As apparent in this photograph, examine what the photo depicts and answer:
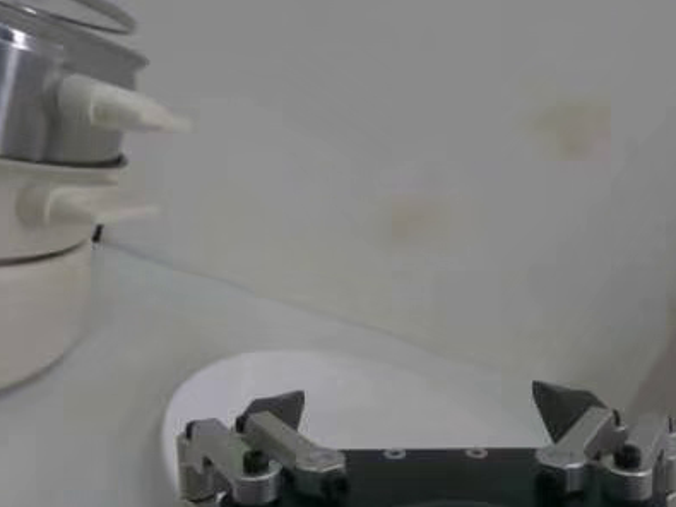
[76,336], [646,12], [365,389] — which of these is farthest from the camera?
[646,12]

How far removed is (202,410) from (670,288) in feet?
2.064

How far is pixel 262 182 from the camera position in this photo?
71.5 cm

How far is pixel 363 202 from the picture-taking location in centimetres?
71.2

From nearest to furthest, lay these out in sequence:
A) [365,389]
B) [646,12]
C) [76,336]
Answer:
[76,336] → [365,389] → [646,12]

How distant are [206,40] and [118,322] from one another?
0.363m

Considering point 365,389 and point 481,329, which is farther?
point 481,329

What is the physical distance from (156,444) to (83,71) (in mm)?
227

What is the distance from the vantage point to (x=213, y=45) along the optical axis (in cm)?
69.8

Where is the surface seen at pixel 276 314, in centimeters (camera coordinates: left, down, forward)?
(7.0, 7.1, 66.8)

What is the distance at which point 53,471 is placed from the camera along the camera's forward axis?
0.318 m

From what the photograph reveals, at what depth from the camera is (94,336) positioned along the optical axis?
0.487 metres

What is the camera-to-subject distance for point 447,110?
690mm

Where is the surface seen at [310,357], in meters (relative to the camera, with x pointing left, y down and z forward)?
(0.023, 0.091, 0.500)

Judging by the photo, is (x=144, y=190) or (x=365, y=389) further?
(x=144, y=190)

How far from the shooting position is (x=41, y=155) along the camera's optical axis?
0.322 meters

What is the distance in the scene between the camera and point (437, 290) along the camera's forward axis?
723 millimetres

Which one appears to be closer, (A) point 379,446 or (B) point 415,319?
(A) point 379,446

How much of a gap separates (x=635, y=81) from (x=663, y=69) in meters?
0.037

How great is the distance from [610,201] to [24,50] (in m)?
0.644

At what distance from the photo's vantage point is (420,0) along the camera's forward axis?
0.673 metres

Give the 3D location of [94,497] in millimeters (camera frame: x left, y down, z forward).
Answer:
(127, 129, 307)

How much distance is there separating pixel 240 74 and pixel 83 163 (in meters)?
0.387
